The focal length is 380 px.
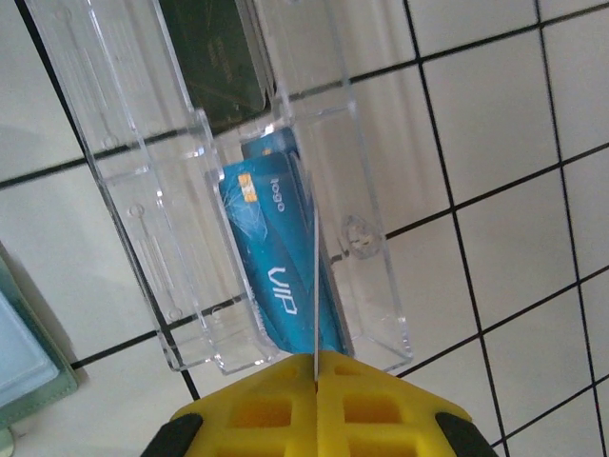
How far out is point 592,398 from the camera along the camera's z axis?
327mm

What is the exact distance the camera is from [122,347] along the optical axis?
0.21 metres

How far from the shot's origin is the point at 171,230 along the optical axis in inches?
8.10

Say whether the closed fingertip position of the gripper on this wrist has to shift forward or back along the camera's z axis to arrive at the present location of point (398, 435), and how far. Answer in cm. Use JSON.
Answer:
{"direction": "back", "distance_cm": 3.6}

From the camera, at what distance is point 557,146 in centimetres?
27.6

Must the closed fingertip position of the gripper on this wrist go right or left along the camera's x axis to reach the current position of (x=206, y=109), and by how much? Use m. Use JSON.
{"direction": "left", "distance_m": 0.039}

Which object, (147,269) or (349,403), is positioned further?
(147,269)

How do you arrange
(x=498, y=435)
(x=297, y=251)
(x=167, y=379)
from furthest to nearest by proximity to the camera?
(x=498, y=435) > (x=167, y=379) > (x=297, y=251)

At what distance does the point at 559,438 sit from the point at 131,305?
0.36m

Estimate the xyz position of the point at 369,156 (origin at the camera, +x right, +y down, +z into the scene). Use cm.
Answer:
(4.1, -4.7, 23.3)

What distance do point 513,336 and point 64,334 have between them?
30.5cm

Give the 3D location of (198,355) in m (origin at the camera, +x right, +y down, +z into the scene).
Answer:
(-0.062, 0.072, 0.220)

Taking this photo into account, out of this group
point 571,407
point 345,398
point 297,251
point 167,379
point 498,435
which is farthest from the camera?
point 571,407

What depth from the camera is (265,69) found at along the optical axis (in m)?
0.12

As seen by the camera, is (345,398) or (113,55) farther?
(113,55)

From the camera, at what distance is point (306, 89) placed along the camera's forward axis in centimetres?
21.6

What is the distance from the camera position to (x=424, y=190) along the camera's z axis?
24.8cm

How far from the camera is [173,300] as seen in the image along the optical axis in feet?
0.69

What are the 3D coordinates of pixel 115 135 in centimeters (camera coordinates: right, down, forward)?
(-9.7, -5.0, 19.1)

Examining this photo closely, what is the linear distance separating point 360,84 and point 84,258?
0.18 m

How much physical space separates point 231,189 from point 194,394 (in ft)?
0.46

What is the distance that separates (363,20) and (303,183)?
5.84 inches

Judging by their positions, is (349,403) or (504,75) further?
(504,75)

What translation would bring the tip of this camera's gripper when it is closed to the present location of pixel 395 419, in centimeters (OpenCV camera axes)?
(1.4, -0.2, -2.8)

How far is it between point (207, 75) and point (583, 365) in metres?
0.37

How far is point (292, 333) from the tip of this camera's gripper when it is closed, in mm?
64

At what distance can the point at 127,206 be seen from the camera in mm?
197
